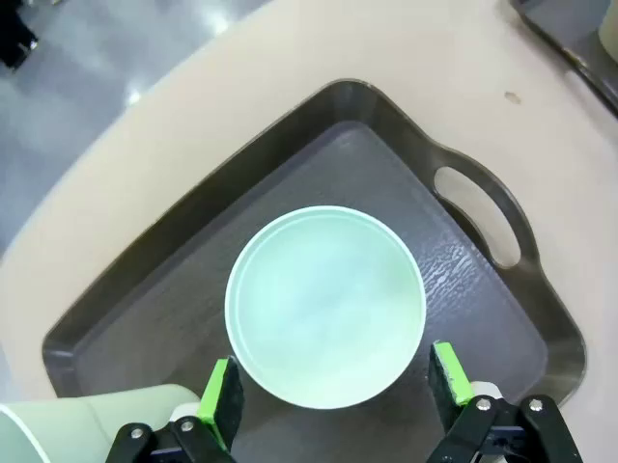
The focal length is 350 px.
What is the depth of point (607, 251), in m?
0.208
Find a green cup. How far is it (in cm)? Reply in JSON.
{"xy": [78, 419], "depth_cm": 12.7}
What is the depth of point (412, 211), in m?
0.242
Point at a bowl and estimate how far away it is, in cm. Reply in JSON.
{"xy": [325, 303], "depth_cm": 23.2}
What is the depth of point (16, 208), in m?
1.460
